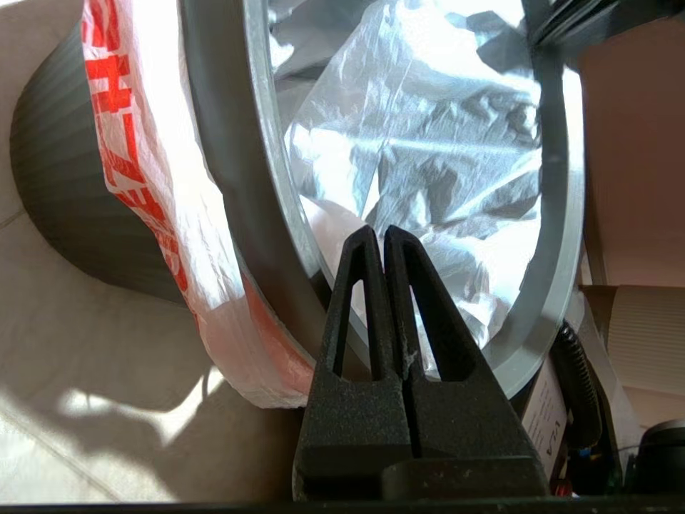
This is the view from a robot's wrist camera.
does the point at (x=255, y=368) sit further than 0.2 meters away from the lens
(Y/N) Answer: N.
does the point at (x=197, y=161) sit further than 0.04 meters away from the lens
(Y/N) Answer: Y.
does the point at (x=198, y=237) sit further than 0.06 meters away from the lens
(Y/N) Answer: Y.
